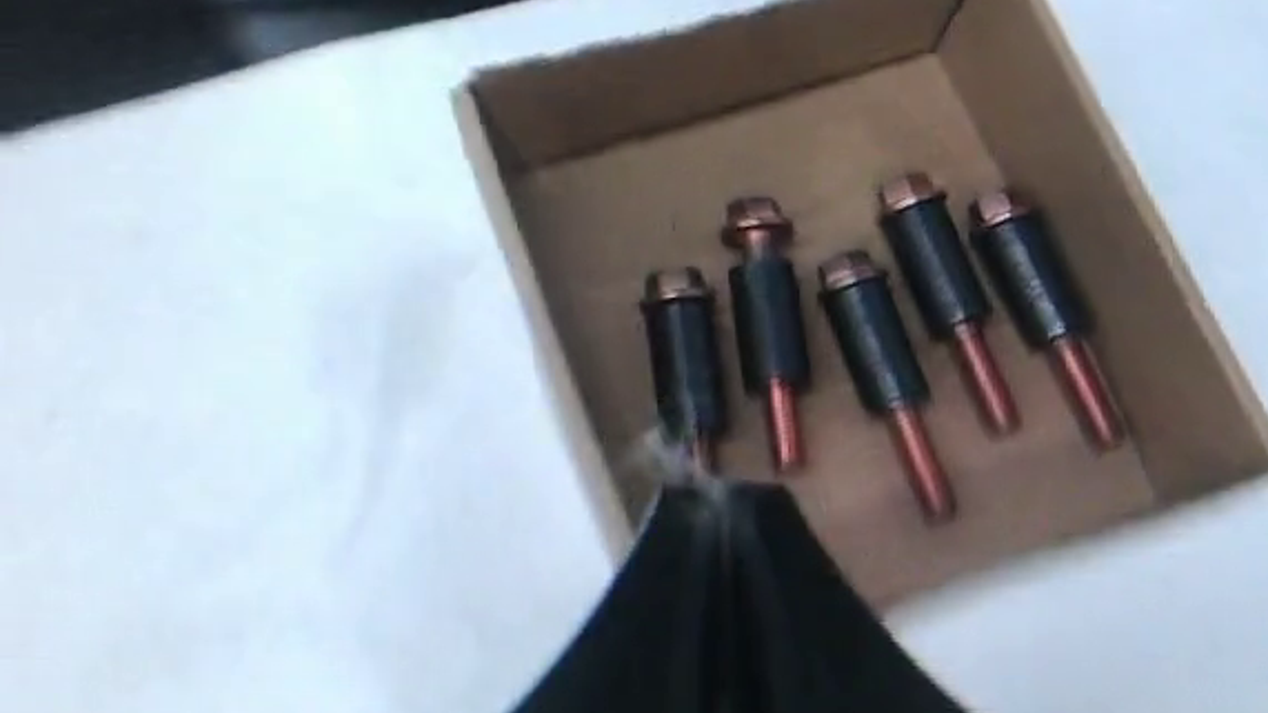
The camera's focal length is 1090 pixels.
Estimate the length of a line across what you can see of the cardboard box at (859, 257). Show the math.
Physical span ~ 14.2 cm
Endpoints: (770, 6), (971, 569)
Span in the image = sqrt((971 - 770)**2 + (569 - 6)**2) = 598 px
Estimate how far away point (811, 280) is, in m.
0.279
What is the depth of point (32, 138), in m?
0.267
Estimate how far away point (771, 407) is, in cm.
26.4
